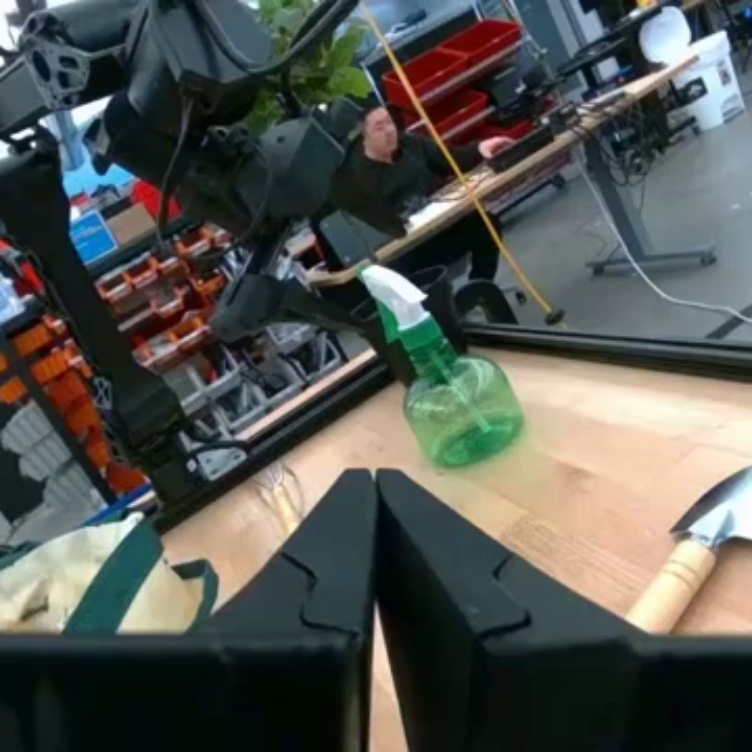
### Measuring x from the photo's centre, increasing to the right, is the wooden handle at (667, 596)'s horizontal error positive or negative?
positive

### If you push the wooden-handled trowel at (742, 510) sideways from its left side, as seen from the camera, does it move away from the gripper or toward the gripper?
away from the gripper

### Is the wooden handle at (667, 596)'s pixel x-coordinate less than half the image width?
no

